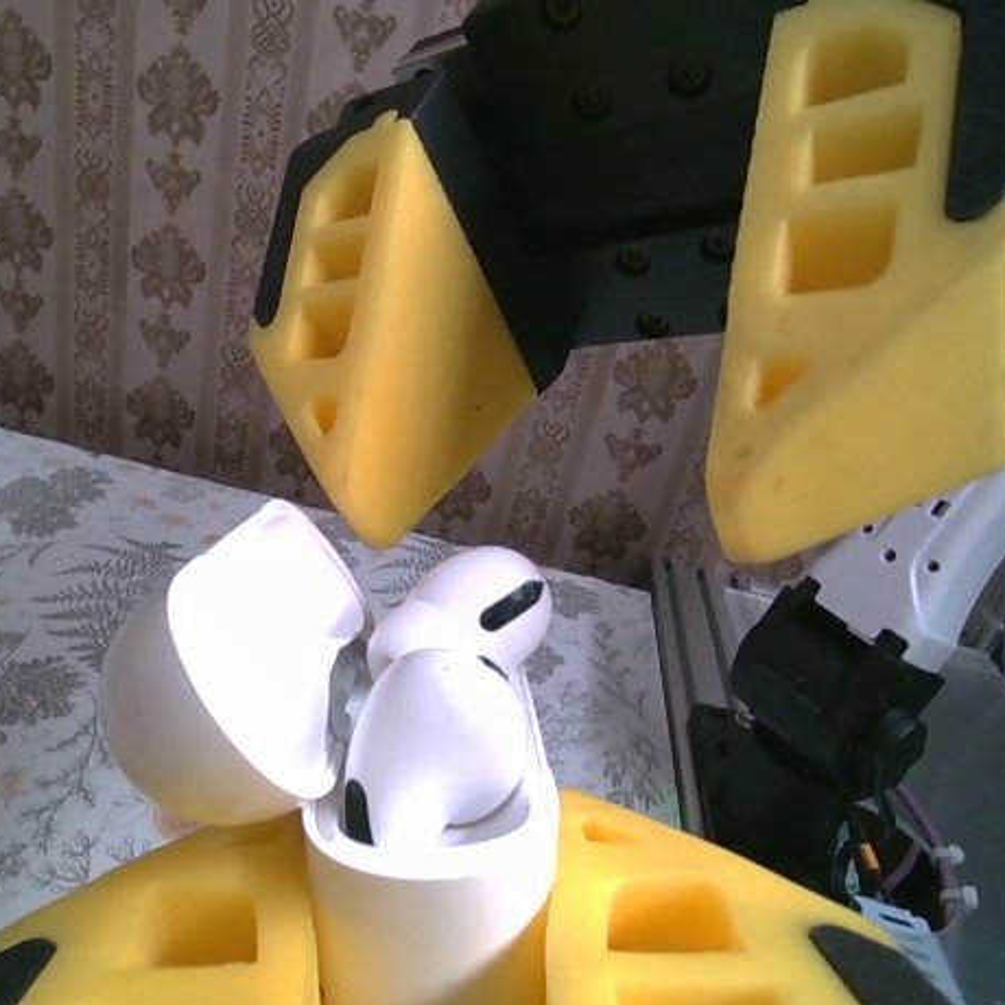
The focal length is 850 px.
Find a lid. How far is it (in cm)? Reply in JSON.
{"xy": [243, 689], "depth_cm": 6.6}
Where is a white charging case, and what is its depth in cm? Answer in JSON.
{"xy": [429, 920], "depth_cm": 6.0}
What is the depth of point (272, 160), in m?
0.678
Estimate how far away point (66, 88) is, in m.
0.682
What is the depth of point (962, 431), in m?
0.087
